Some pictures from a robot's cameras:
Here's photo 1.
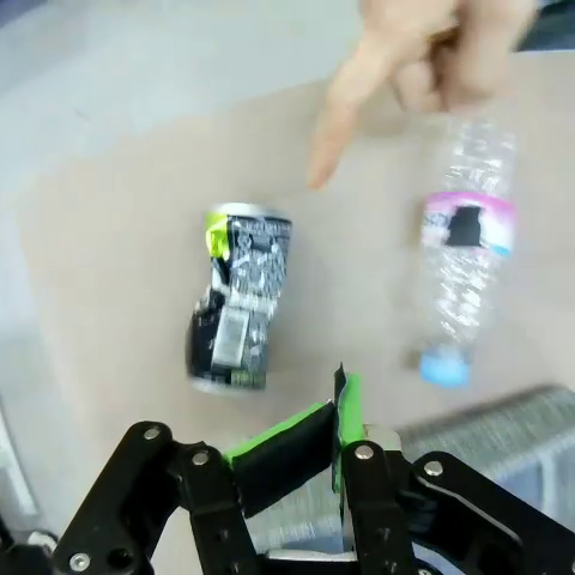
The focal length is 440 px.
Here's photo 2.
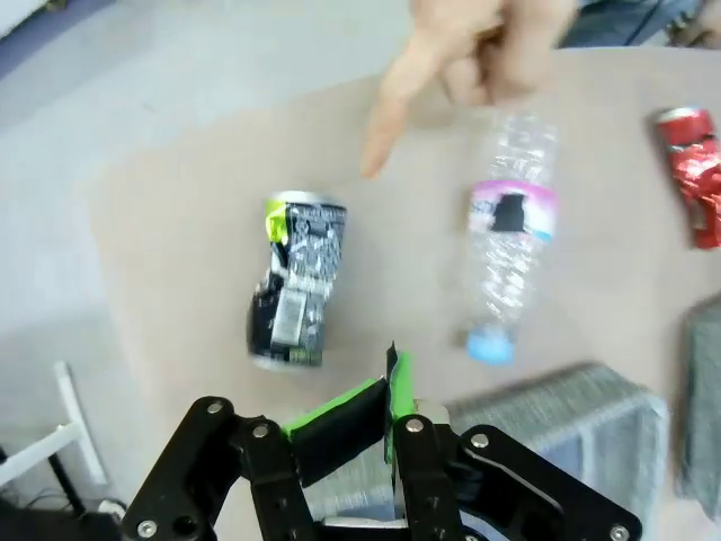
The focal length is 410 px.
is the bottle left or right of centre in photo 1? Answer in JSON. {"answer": "right"}
